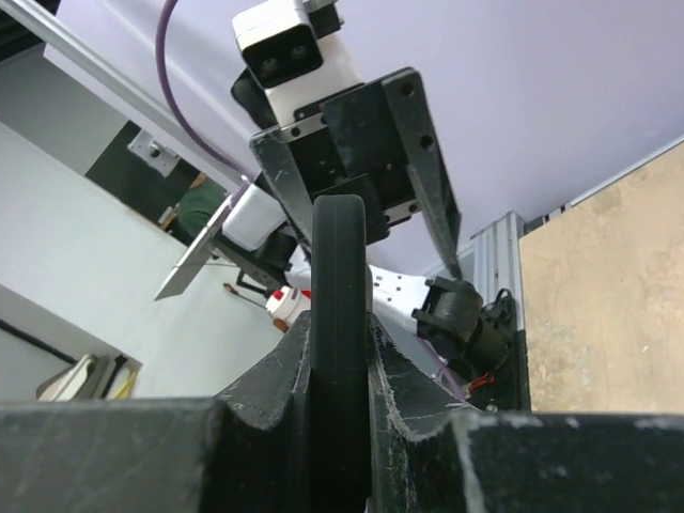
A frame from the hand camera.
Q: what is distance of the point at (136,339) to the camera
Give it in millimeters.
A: It's about 2597 millimeters away.
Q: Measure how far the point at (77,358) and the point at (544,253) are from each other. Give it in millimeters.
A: Straight line: 2690 millimeters.
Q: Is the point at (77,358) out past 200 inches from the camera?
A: no
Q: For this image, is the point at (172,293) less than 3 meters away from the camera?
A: yes
